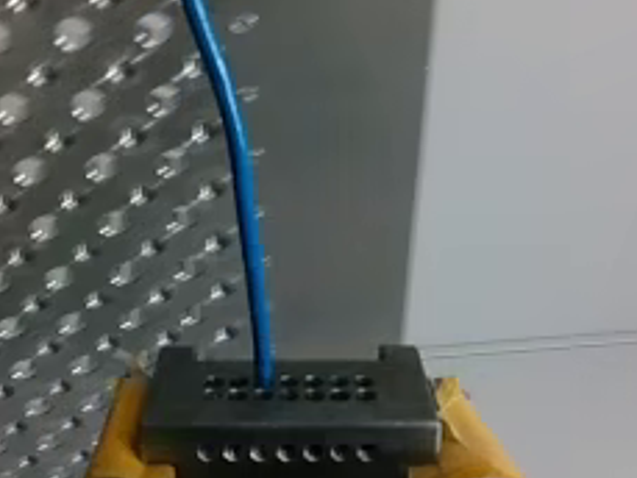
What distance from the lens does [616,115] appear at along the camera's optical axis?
1.297 ft

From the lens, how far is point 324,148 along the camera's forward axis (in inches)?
9.58

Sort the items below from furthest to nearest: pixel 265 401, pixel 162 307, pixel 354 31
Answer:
pixel 162 307 > pixel 354 31 > pixel 265 401

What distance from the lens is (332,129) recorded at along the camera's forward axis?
0.787ft

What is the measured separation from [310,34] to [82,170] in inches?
2.95

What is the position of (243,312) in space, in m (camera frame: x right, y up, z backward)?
(-0.025, -0.025, -0.278)

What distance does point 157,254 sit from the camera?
0.257 m

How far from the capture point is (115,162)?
237mm

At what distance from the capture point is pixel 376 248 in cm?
26.9

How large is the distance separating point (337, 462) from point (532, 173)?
320 millimetres

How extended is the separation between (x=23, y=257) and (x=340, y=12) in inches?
4.72

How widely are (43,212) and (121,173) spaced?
0.027 meters

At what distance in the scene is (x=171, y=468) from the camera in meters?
0.112

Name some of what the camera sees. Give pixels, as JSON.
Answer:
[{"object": "cable", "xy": [237, 168]}]

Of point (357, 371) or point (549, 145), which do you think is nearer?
point (357, 371)

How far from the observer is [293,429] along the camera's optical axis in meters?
0.111

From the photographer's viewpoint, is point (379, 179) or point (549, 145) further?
point (549, 145)

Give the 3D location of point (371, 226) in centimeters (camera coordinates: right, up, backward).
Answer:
(1.6, 0.4, -26.3)
